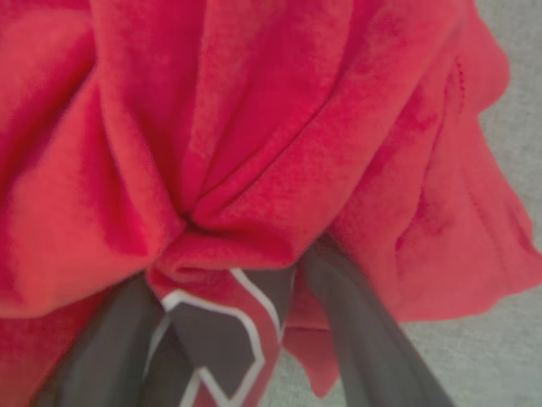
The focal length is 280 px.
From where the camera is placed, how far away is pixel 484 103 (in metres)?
0.081

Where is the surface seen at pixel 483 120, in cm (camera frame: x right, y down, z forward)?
(6.5, -2.5, 8.5)

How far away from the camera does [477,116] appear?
0.278ft

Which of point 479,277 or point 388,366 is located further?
point 479,277

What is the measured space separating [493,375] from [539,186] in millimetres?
70

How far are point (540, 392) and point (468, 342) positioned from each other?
0.047 metres

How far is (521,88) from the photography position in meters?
0.078

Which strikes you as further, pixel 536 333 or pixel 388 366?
pixel 536 333

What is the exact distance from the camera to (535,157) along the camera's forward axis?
0.083 m

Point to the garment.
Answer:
(259, 129)

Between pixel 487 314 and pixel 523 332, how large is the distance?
0.057 feet

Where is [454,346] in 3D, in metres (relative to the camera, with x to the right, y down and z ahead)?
(0.063, 0.049, 0.097)

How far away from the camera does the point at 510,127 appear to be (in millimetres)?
83

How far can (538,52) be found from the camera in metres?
0.074

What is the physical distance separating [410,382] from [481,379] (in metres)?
0.077

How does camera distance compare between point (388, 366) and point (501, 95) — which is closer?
point (388, 366)

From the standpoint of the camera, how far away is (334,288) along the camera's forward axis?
0.075 m

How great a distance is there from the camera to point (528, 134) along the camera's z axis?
0.082 meters
